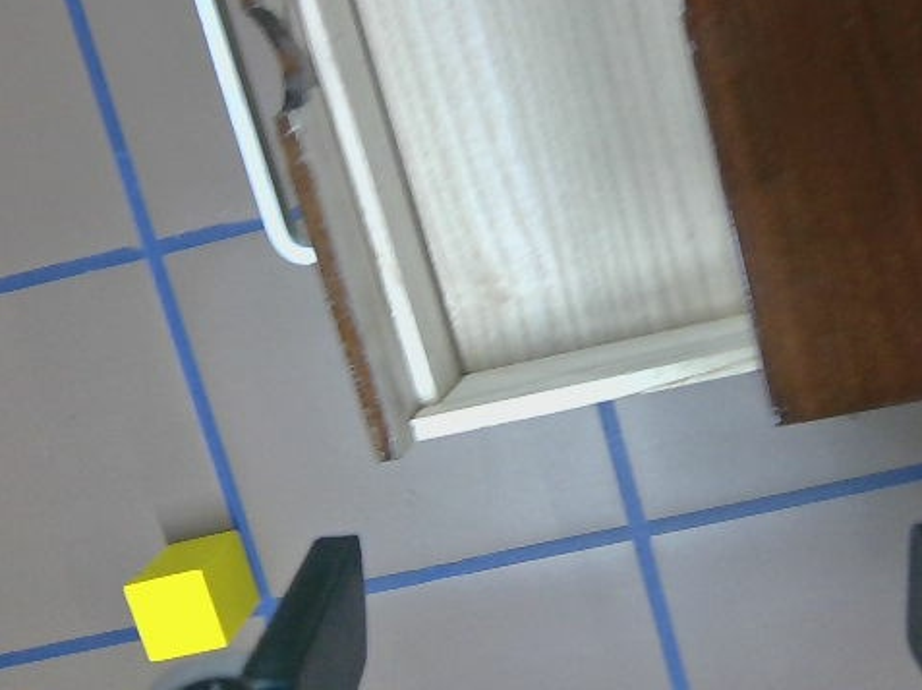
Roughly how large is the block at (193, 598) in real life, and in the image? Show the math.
Real size: about 7.0 cm
Edges: (175, 543), (210, 650)
Size in pixels = sqrt((210 - 175)^2 + (650 - 543)^2) = 113 px
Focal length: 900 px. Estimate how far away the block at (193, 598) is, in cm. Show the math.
Distance = focal length * real size / size in pixels = 900 * 7.0 / 113 = 55.8 cm
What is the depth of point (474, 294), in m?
0.41
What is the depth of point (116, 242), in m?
0.55
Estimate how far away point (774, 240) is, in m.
0.30
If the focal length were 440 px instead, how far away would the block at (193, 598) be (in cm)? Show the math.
Distance = focal length * real size / size in pixels = 440 * 7.0 / 113 = 27.3 cm
